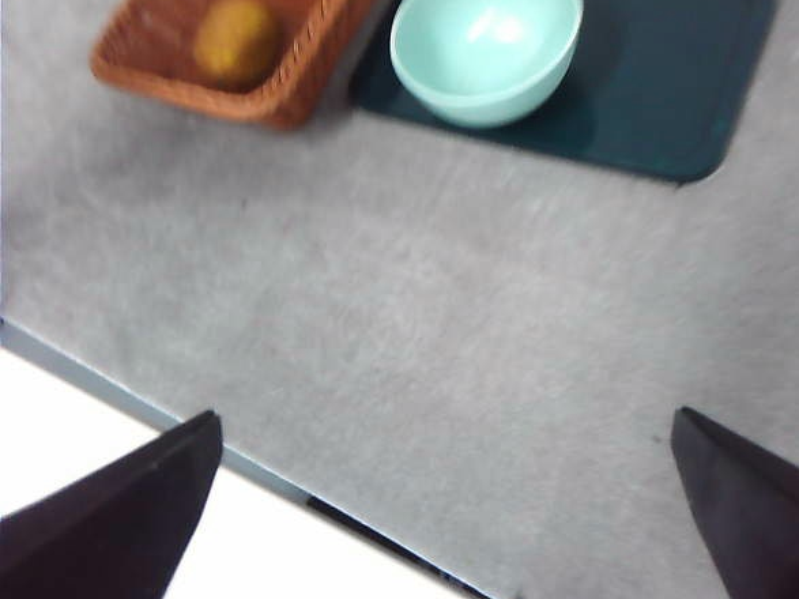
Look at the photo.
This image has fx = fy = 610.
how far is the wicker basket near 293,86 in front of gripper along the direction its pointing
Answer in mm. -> approx. 320 millimeters
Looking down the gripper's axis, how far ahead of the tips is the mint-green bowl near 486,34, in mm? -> approx. 361 millimeters
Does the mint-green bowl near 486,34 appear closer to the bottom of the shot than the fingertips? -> no
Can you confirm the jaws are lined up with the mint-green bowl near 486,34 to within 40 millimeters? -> no
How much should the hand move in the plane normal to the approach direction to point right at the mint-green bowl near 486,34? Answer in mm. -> right: 28 millimeters and up: 77 millimeters
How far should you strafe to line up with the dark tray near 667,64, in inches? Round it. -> right: 6 inches
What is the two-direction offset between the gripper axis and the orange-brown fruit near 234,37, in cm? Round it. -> left: 15 centimeters and up: 8 centimeters
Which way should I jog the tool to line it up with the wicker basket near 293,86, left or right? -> left
